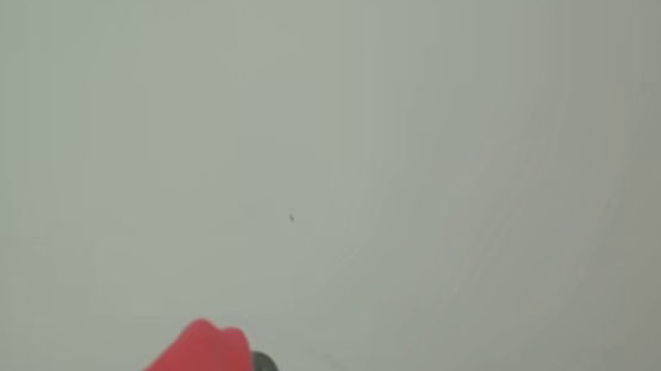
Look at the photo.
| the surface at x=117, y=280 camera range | 0.64 meters |
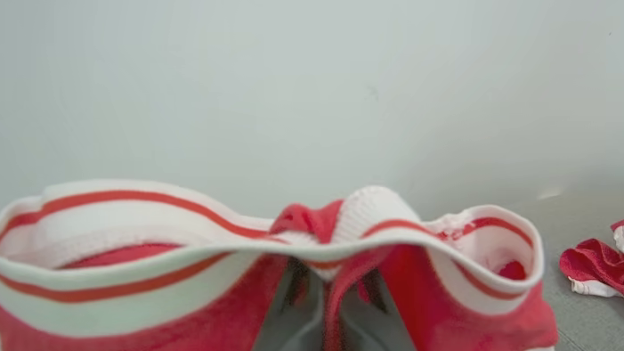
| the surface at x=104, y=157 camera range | 0.55 meters |
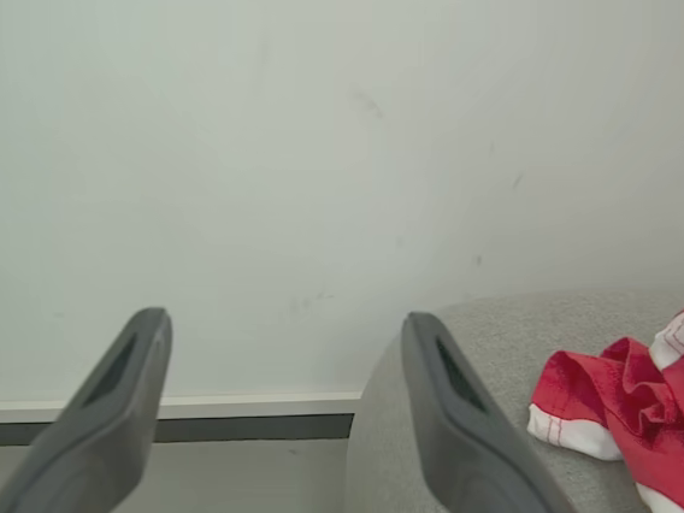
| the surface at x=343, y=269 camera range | 0.67 meters |
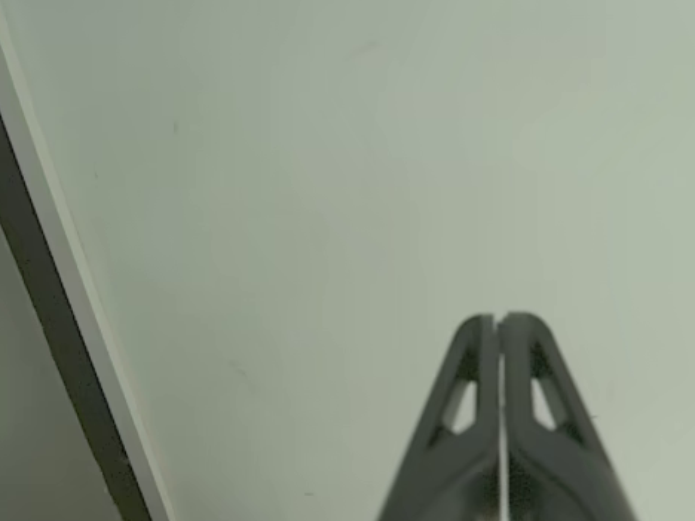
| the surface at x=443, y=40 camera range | 0.60 meters |
